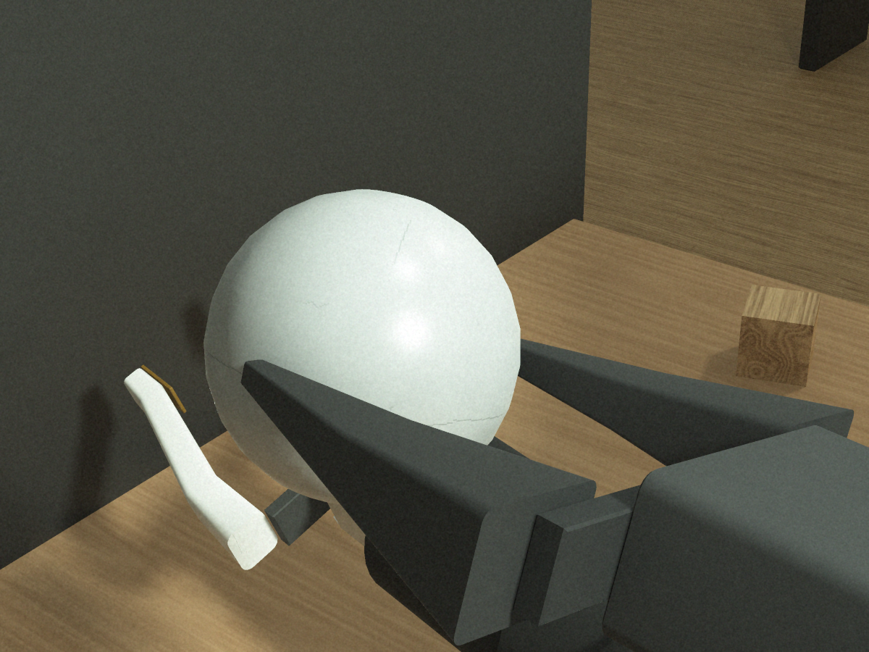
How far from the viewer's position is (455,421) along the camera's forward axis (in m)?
0.284

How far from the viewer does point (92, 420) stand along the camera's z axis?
67.2cm

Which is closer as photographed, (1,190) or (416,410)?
(416,410)

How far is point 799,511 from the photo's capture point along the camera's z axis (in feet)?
0.739

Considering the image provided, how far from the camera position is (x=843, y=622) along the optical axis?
0.680 ft

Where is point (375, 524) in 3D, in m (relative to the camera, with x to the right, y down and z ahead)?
(-0.009, 0.032, 0.232)

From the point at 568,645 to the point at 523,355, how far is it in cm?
14.9

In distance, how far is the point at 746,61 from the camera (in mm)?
3359

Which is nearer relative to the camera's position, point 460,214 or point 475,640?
point 475,640

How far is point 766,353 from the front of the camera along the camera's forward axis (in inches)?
30.66

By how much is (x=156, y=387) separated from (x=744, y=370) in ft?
1.106

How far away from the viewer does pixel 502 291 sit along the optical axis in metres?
0.296

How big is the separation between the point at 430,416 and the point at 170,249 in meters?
0.421

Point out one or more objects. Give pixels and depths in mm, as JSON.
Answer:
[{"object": "ball", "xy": [363, 322], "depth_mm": 275}]

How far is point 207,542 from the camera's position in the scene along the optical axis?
0.669m

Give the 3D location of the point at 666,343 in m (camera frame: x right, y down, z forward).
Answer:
(0.132, 0.010, 0.824)

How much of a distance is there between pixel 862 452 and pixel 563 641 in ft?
0.645

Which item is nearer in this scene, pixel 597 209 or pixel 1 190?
pixel 1 190
